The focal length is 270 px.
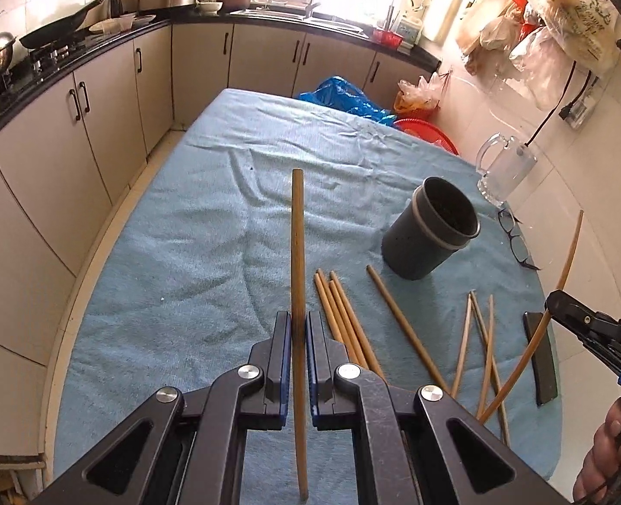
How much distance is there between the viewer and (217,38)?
0.98 m

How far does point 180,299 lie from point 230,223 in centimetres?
10.2

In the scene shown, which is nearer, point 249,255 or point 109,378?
point 109,378

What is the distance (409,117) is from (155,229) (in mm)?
1231

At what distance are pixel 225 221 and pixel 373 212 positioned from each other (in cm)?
19.5

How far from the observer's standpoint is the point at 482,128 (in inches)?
30.25

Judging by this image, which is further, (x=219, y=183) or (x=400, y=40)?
(x=400, y=40)

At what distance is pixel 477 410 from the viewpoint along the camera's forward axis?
0.742ft

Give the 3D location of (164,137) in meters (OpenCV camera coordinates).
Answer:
(-0.928, -0.738, 1.402)

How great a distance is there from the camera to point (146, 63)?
2.758 ft

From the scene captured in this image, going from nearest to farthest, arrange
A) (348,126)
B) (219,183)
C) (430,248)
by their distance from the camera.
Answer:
(430,248) → (219,183) → (348,126)

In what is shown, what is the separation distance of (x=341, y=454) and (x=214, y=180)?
0.34 m

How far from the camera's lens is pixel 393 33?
40.78 inches

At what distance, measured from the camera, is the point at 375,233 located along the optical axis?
33.3cm

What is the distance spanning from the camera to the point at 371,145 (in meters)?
0.46

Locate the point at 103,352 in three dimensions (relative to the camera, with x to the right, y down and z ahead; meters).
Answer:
(-0.183, 0.090, 0.171)

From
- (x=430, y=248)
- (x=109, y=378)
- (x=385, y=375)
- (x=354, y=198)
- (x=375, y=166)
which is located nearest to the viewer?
(x=109, y=378)

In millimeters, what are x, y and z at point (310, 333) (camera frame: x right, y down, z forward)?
(0, 33, 106)

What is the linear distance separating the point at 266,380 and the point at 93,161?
45.03 inches

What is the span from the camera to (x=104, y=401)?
0.486 feet

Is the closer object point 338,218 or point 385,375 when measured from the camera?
point 385,375

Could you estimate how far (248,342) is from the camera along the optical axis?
8.74 inches

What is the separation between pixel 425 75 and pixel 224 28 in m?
1.09
